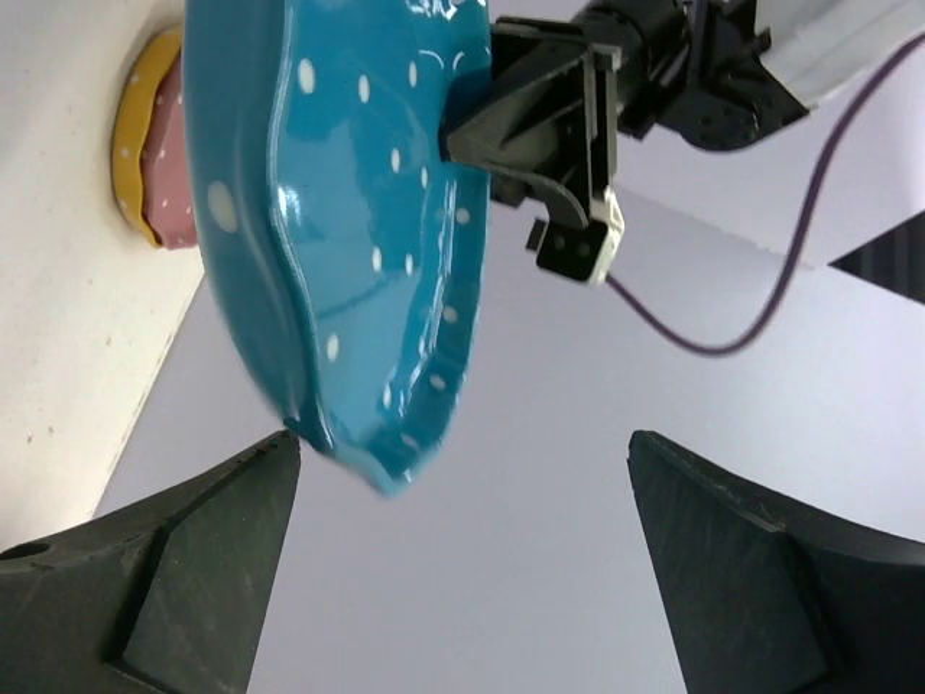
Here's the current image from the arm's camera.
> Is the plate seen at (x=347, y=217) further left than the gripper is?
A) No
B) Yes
B) Yes
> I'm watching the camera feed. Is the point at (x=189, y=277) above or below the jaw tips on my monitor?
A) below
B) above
B) above
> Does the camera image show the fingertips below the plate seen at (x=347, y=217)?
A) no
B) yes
B) yes
